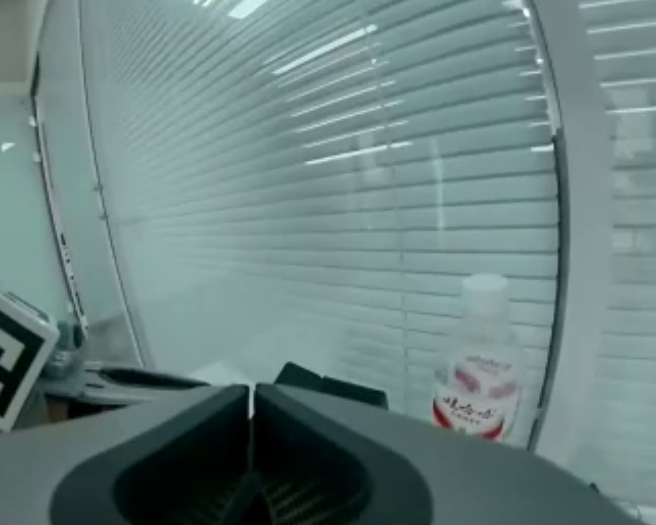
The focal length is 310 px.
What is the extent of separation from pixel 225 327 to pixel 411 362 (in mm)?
375

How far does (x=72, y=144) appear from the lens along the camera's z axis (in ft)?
2.896

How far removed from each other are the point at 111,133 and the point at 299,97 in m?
0.658

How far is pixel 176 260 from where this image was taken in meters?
0.633

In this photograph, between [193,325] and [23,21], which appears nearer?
[193,325]

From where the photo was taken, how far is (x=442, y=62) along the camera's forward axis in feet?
0.839

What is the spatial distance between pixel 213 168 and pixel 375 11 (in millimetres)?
338

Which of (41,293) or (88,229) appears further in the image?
(41,293)

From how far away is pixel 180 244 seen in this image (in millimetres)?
606

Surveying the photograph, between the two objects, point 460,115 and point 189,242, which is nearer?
point 460,115

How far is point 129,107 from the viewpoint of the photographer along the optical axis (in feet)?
1.905

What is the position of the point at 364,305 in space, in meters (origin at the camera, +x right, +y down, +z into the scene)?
(0.046, 0.054, 0.391)

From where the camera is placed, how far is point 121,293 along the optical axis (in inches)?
34.94

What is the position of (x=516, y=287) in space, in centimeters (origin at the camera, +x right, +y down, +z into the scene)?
(18.1, 2.5, 28.5)

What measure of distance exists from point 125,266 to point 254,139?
707mm

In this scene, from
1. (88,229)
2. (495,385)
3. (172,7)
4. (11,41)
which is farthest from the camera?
(11,41)

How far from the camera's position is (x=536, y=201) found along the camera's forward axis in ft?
0.831

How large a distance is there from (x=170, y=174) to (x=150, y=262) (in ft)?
0.944

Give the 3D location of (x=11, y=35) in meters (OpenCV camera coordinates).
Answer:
(-2.952, -2.223, 1.540)

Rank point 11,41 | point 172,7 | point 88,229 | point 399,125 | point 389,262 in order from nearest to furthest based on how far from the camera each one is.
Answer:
point 399,125
point 389,262
point 172,7
point 88,229
point 11,41

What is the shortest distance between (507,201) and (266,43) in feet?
1.121

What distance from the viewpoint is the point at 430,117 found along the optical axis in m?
0.281

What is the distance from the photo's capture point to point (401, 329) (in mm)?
372
